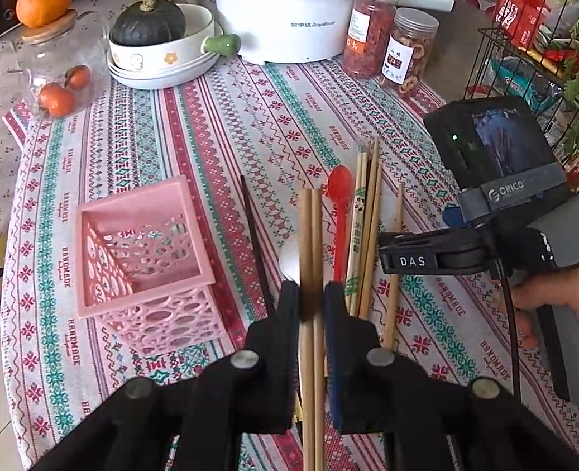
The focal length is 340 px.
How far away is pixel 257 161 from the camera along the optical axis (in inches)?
13.63

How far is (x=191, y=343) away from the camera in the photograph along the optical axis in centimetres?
23.6

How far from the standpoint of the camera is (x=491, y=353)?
0.235 metres

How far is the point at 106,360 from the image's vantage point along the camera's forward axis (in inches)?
8.86

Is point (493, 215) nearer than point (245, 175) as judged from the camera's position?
Yes

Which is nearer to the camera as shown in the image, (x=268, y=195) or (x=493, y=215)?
(x=493, y=215)

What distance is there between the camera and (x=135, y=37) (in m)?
0.341

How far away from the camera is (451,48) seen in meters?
1.227

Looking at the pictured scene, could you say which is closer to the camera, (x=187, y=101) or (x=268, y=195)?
(x=268, y=195)

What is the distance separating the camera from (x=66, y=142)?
0.345 metres

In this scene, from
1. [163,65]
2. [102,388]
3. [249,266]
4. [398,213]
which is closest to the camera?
[102,388]

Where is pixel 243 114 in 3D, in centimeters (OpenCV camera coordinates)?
(-5.6, -14.2, 38.6)

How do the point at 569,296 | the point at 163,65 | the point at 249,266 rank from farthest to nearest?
1. the point at 163,65
2. the point at 249,266
3. the point at 569,296

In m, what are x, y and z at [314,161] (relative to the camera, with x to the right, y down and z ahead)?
(0.026, -0.077, 0.352)

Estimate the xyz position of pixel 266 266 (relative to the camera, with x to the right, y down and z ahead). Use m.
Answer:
(-0.019, 0.025, 0.281)

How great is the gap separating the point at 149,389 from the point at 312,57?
1.538ft

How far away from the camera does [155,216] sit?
21.2 cm

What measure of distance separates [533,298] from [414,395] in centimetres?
12.8

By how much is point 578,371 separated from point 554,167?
13.0 centimetres

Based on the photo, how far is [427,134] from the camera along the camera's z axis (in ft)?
1.273

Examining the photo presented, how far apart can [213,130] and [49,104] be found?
0.789 feet

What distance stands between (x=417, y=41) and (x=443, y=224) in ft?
0.768

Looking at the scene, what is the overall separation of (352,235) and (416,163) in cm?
13.7
